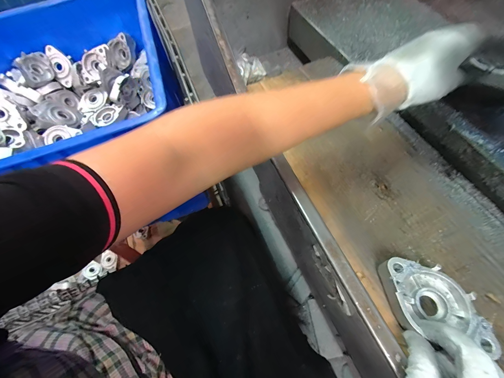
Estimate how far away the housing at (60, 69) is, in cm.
64.9
